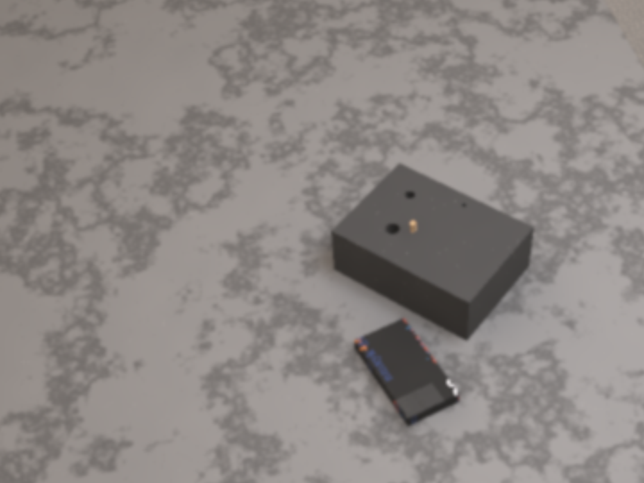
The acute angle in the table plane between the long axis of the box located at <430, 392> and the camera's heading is 24°.
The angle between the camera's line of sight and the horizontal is 47°.
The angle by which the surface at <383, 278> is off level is 90°.
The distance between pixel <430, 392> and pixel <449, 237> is 0.16 m.
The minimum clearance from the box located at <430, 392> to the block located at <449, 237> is 0.02 m.
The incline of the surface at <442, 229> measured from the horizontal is 0°.
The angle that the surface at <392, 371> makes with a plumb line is 90°.
